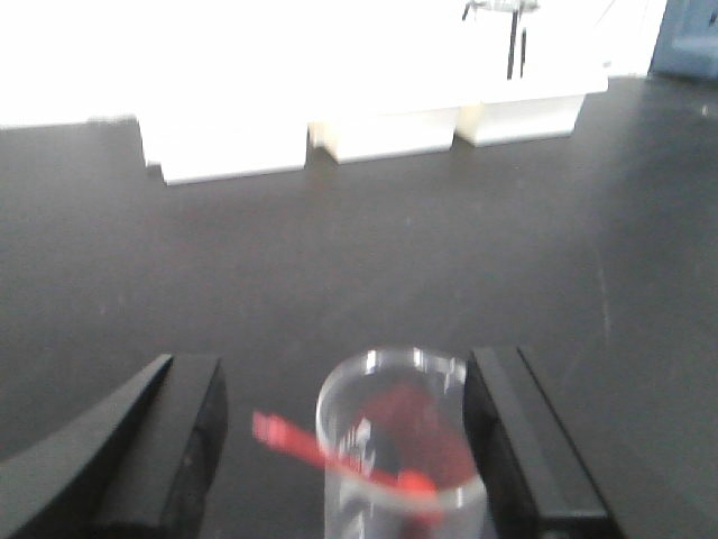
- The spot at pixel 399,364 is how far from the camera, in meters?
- 0.195 m
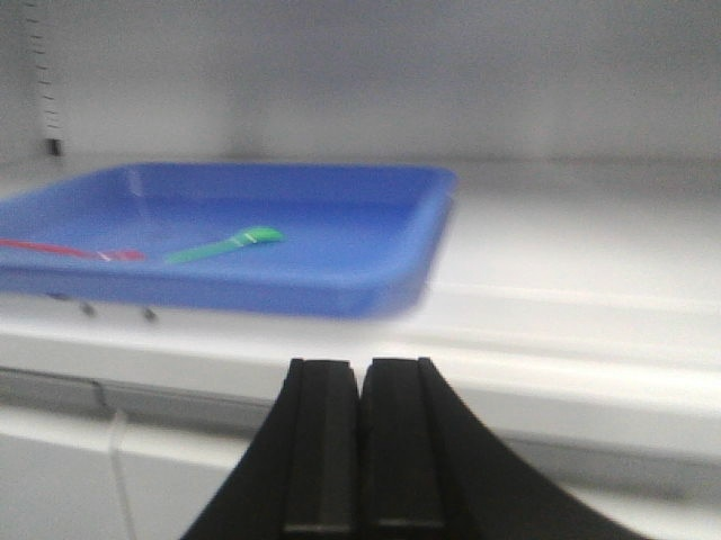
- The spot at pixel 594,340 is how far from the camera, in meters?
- 0.250 m
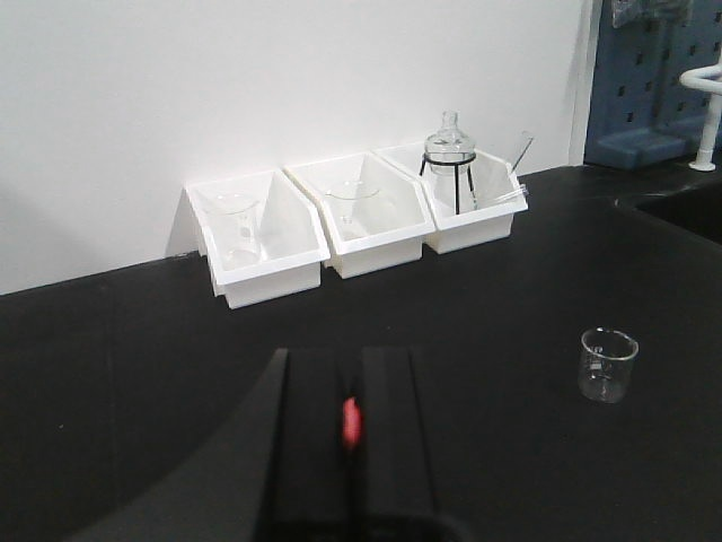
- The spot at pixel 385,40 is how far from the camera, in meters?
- 0.892 m
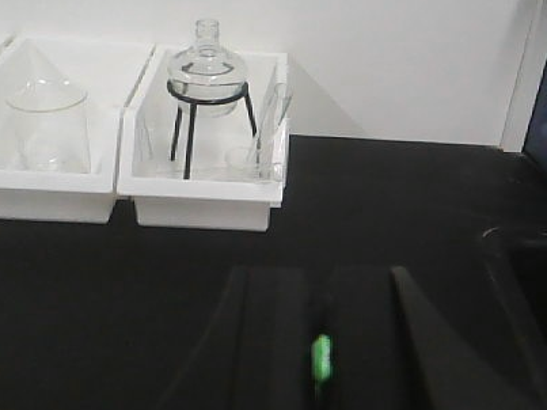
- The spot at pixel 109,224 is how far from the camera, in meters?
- 0.678 m
